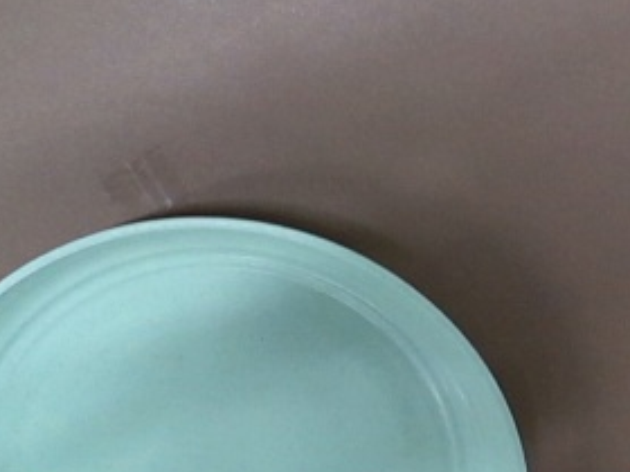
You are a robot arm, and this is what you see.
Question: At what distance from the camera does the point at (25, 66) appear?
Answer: about 27.3cm

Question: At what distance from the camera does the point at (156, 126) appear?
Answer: about 27.6cm

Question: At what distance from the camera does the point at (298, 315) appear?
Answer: about 28.2cm

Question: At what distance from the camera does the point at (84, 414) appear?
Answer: about 29.1cm

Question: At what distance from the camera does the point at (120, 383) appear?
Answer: about 28.9cm

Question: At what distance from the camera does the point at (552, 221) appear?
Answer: about 27.9cm

